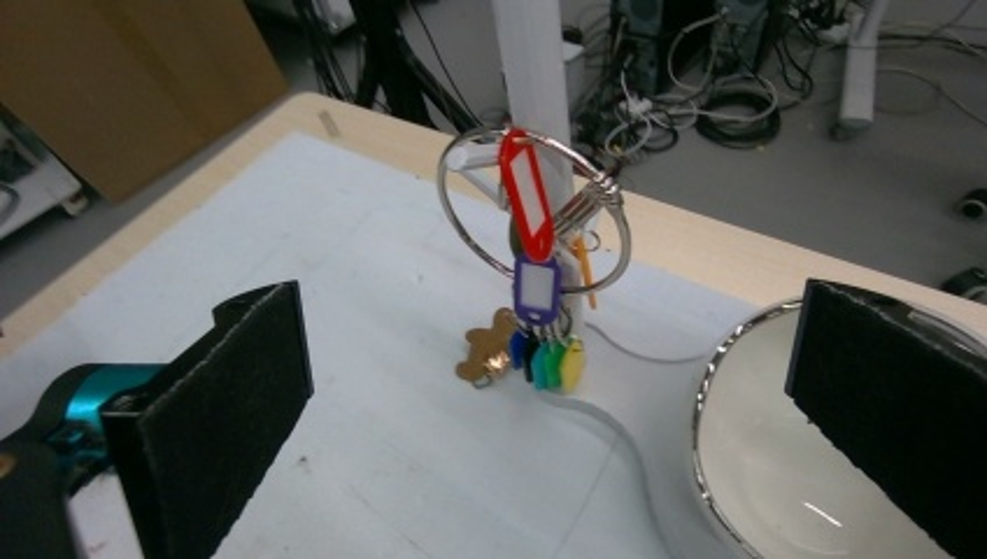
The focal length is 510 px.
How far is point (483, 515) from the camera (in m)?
0.29
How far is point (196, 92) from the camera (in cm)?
169.9
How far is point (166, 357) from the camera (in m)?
0.40
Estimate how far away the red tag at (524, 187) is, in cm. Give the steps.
Real size ~ 4.6 cm
Edges: (511, 132), (542, 261)
Size in pixels = sqrt((542 - 511)**2 + (261 - 132)**2) = 133 px
Depth = focal length * real size / size in pixels = 510 * 4.6 / 133 = 17.6 cm
